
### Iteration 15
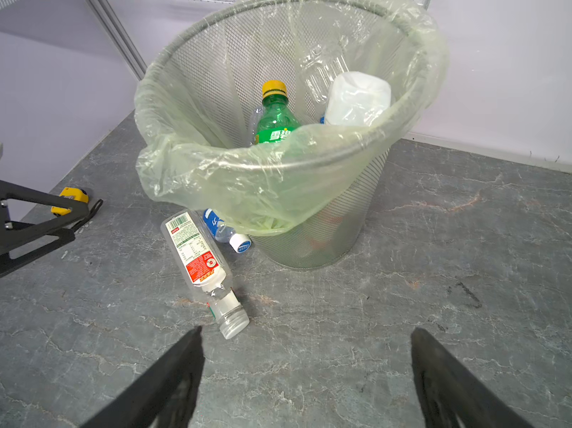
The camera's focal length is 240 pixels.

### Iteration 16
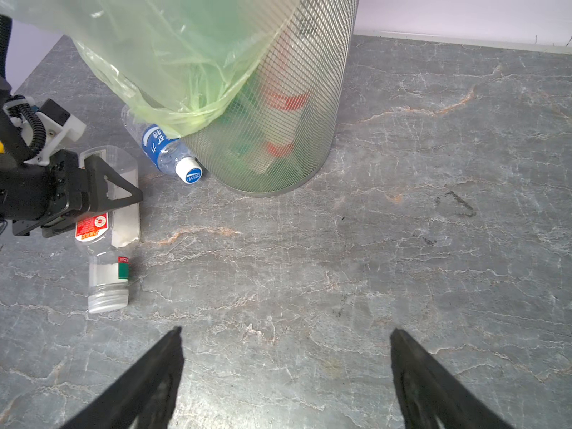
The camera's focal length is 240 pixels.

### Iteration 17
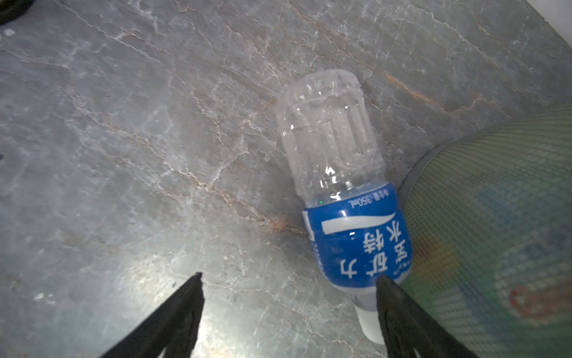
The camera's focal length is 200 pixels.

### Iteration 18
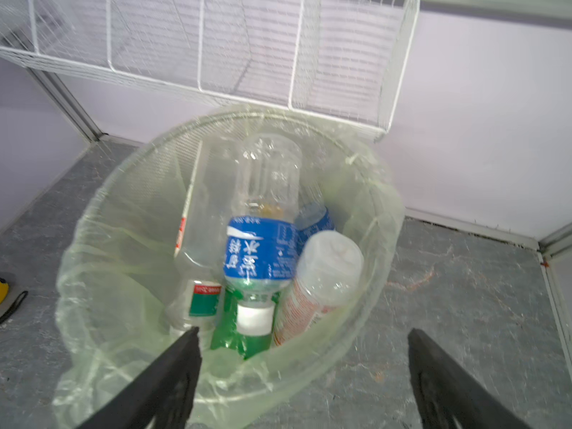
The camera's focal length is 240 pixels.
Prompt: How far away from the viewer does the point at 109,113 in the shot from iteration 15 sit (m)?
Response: 0.705

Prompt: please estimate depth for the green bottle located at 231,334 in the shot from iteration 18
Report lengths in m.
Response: 0.237

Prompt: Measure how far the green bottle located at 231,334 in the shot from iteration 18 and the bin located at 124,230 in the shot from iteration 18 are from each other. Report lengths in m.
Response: 0.137

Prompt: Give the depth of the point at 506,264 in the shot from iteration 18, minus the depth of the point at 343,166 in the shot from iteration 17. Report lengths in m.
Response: 0.355

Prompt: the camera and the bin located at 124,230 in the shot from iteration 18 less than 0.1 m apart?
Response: No

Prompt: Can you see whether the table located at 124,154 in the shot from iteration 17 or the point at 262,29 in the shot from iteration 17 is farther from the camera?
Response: point at 262,29 in the shot from iteration 17

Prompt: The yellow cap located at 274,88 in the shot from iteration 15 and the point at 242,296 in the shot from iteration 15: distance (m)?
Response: 0.302

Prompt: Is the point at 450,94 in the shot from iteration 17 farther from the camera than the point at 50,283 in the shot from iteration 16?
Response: No

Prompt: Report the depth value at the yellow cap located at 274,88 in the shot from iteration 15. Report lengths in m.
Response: 0.283

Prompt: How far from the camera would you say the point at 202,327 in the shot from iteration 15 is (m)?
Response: 0.397

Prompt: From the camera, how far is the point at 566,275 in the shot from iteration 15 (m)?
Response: 0.346

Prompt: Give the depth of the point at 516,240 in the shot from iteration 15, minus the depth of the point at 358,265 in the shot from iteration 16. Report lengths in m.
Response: 0.075

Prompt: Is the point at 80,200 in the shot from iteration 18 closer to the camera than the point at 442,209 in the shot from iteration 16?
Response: No

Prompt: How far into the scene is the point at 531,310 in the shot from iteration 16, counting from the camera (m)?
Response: 0.273

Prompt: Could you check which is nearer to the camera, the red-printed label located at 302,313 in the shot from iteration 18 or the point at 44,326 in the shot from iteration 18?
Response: red-printed label located at 302,313 in the shot from iteration 18

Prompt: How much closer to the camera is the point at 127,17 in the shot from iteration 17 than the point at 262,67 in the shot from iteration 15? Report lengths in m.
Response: 0.145

